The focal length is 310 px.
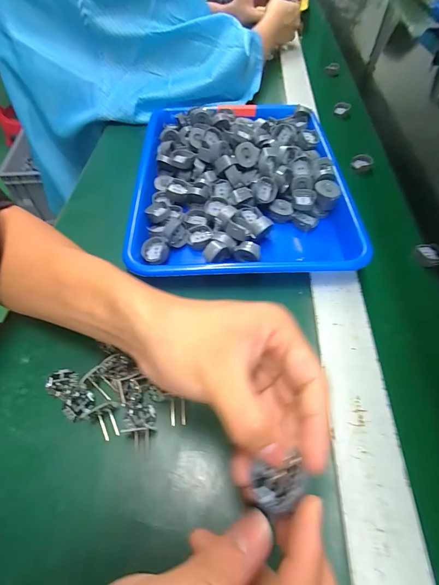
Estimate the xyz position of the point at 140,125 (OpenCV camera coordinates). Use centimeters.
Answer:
(-12.8, -27.1, 50.6)

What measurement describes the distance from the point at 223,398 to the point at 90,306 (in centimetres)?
11.9

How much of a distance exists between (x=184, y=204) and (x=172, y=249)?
0.064 meters

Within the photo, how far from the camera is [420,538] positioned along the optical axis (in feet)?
0.654

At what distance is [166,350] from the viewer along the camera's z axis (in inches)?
6.55

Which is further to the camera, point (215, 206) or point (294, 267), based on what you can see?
point (215, 206)

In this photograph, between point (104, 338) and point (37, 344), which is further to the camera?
point (37, 344)

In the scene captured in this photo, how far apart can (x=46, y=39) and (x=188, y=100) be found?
22.7 cm

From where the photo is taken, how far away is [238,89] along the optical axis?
51.6cm

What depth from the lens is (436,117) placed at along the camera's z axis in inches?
58.21

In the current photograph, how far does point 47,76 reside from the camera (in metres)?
0.490

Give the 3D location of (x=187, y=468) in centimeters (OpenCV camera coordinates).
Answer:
(-2.5, 13.5, 23.9)

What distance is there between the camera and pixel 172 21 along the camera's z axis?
0.458 meters

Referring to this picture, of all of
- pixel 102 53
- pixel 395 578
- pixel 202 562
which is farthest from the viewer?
pixel 102 53

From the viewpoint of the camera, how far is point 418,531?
20.1cm

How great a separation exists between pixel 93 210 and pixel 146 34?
0.942ft

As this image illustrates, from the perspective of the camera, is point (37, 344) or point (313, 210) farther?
point (313, 210)

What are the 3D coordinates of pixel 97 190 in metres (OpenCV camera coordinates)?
(-0.218, -0.182, 0.554)

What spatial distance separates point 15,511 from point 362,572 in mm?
226

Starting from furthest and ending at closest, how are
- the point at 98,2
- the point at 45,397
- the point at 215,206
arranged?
the point at 98,2 → the point at 215,206 → the point at 45,397

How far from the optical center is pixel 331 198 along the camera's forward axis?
0.346m

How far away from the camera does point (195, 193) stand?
0.352 metres
